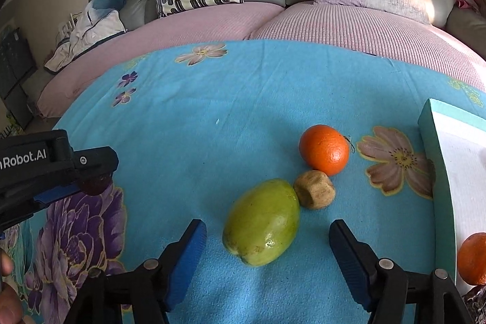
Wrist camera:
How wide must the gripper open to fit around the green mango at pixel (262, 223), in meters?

approximately 0.046 meters

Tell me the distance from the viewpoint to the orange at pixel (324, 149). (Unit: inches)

approximately 4.9 inches

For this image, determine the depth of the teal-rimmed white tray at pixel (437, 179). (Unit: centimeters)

approximately 11.1 centimeters

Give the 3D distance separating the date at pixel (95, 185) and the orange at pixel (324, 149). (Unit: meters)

approximately 0.160 meters

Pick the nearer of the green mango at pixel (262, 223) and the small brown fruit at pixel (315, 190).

the green mango

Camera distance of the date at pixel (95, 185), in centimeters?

approximately 11.0 centimeters

